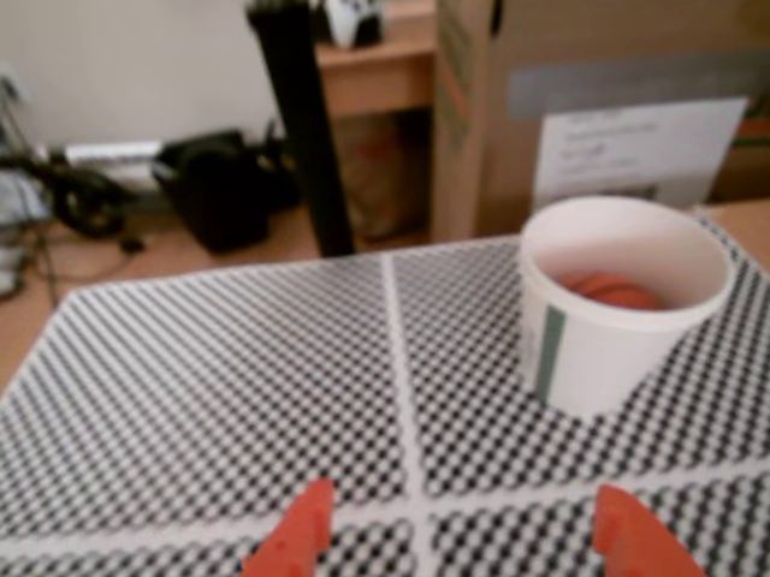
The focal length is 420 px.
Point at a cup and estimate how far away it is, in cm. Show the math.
Pixel: (602, 349)
Edge pixels: (523, 362), (677, 212)
Apparent span = sqrt((677 - 523)**2 + (362 - 212)**2) = 215 px
Physical span ~ 11.2 cm
Depth = focal length * physical span / apparent span = 420 * 11.2 / 215 = 21.9 cm
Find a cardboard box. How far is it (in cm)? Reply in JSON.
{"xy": [602, 97], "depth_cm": 40.2}
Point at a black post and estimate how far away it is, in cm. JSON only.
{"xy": [302, 134], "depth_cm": 29.9}
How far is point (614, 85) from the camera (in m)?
0.394
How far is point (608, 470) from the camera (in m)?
0.215
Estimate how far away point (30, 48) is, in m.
1.473
